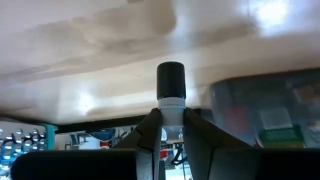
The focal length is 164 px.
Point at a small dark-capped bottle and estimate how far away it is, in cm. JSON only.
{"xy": [170, 89], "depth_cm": 9.7}
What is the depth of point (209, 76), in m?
0.181
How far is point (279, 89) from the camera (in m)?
0.177
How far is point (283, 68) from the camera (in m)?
0.177
